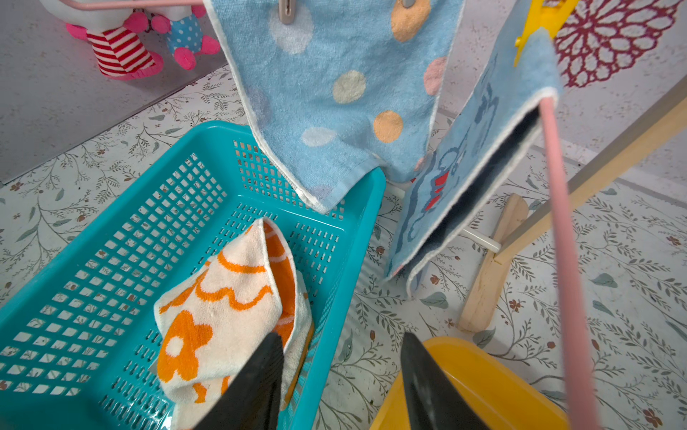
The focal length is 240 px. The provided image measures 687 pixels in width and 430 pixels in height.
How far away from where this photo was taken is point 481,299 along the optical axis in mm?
289

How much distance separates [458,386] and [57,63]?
81.1 centimetres

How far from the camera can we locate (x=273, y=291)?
0.787ft

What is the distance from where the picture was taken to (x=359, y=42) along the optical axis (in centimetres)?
25.4

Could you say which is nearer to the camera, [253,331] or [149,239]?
[253,331]

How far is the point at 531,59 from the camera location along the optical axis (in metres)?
0.135

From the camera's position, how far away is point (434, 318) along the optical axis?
29.0 cm

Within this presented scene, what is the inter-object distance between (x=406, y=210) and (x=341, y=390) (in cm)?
21.4

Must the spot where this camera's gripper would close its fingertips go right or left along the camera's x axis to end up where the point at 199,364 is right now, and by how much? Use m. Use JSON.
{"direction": "left", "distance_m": 0.118}

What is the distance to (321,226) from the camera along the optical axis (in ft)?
1.167

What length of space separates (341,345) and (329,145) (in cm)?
21.5

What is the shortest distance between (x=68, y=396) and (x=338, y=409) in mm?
261

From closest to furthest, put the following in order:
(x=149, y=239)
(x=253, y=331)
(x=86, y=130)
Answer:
(x=253, y=331) < (x=149, y=239) < (x=86, y=130)

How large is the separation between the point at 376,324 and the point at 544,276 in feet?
0.762

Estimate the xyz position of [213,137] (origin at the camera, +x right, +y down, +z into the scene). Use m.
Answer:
(-0.172, -0.092, 0.325)

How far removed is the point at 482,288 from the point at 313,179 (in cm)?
24.1

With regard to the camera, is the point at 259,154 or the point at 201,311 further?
the point at 259,154

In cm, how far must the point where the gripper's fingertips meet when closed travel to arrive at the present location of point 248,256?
17.8

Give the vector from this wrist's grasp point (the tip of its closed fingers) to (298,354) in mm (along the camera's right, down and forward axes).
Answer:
(-44, 87, 152)

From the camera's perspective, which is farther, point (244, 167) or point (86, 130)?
point (86, 130)

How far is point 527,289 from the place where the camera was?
30.7cm

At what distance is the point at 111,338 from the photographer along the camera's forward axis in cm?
25.7

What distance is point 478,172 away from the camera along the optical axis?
0.160m

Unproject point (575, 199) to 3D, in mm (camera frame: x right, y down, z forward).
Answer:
(210, -10, 214)

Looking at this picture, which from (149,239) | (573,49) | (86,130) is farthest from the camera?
(86,130)

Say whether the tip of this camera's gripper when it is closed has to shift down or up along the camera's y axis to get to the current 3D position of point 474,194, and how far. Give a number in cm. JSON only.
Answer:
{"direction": "up", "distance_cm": 6.1}

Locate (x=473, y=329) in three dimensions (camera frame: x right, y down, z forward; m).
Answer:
(0.152, 0.126, 0.273)
